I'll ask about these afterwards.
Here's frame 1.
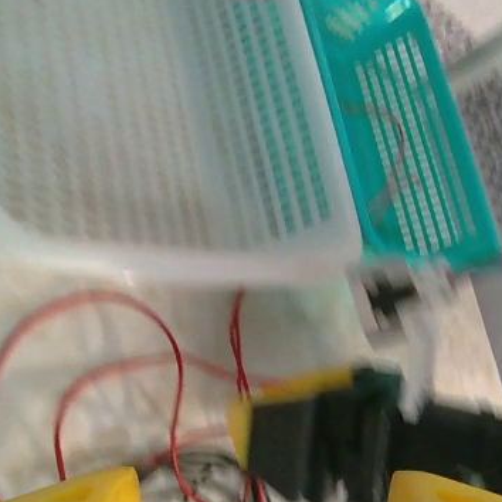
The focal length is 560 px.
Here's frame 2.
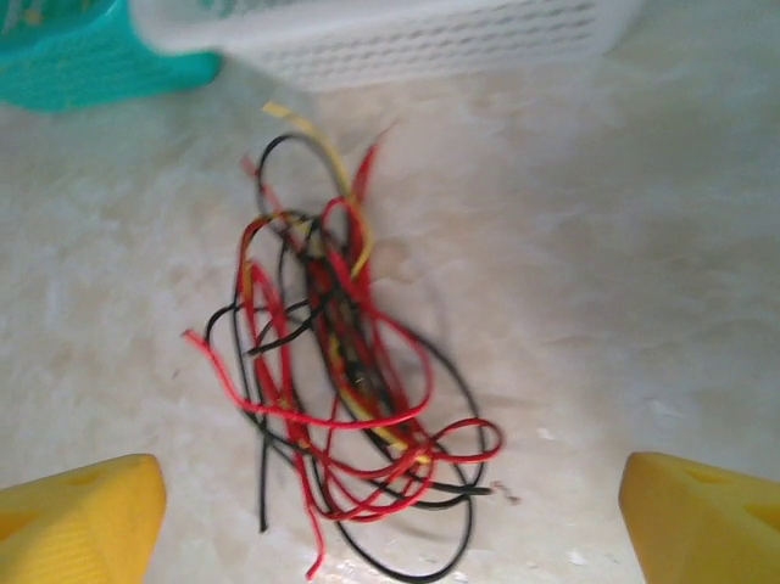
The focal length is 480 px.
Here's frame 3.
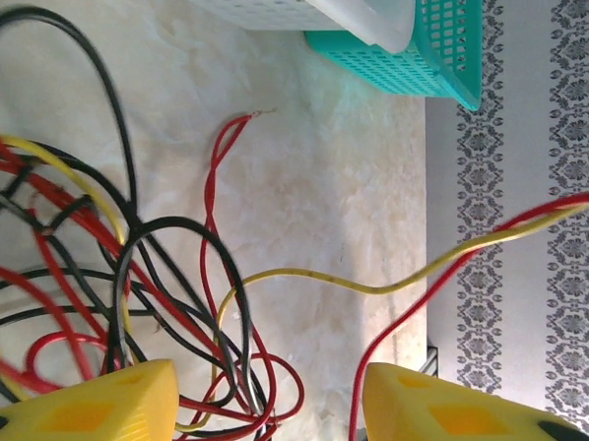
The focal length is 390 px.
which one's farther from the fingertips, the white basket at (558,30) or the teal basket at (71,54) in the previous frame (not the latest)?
teal basket
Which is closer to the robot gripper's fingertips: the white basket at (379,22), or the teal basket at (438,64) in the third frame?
white basket
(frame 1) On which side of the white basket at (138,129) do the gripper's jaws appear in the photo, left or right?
right
